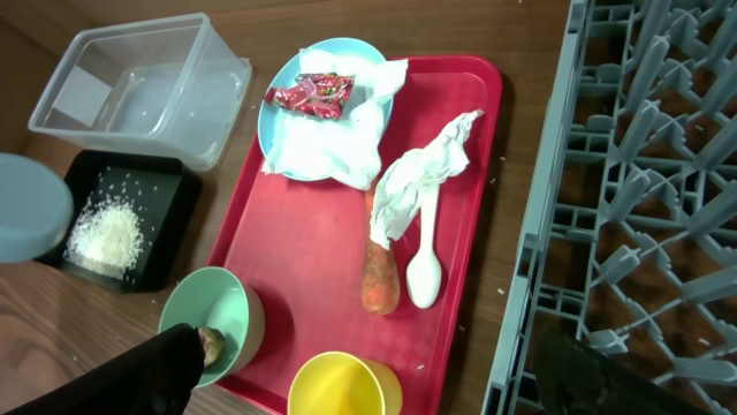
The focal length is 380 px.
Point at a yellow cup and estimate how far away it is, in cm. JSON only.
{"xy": [343, 384], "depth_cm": 31.3}
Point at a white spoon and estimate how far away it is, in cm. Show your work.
Location: (423, 269)
Edges: (424, 186), (424, 308)
Span in pixels = 308 - 186 = 122 px
Actual span ≈ 11.8 cm
Depth = focal length * actual span / span in pixels = 380 * 11.8 / 122 = 36.8 cm
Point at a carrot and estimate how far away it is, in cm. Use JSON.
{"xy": [380, 288], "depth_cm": 33.5}
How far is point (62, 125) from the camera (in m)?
0.604
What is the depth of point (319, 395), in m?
0.299
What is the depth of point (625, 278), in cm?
29.9
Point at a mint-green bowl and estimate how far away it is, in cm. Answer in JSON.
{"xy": [211, 301], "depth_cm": 43.0}
